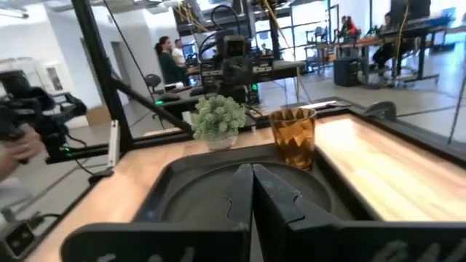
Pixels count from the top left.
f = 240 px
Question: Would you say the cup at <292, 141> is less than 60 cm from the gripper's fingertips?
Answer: Yes.

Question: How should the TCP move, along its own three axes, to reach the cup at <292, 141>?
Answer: 10.6 cm right, 11.9 cm down, 32.2 cm forward.

